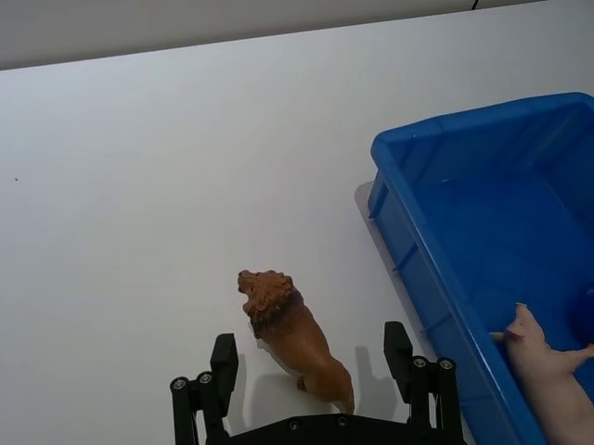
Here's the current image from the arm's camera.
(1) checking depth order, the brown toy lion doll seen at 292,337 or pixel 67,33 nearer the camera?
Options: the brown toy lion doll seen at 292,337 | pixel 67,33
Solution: the brown toy lion doll seen at 292,337
